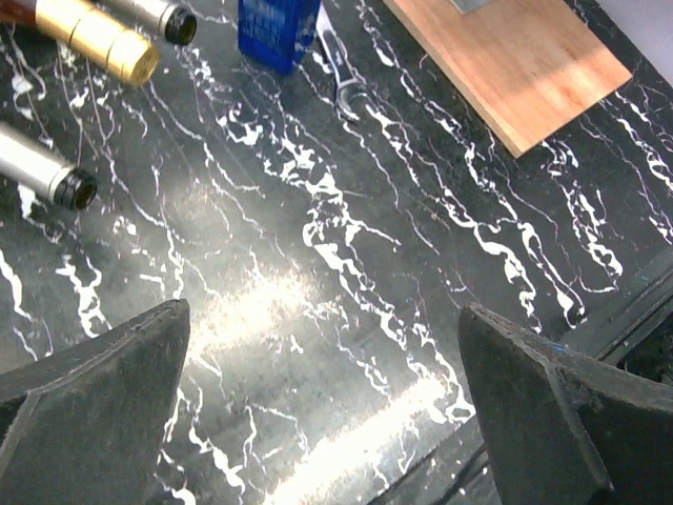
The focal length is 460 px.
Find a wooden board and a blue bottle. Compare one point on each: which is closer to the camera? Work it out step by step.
Wooden board: pixel (522, 57), depth ≈ 52.4 cm
Blue bottle: pixel (277, 21), depth ≈ 40.7 cm
Comparison: 40.7 < 52.4
Closer: blue bottle
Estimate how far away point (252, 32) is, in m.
0.428
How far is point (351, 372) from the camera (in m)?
0.375
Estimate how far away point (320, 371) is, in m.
0.370
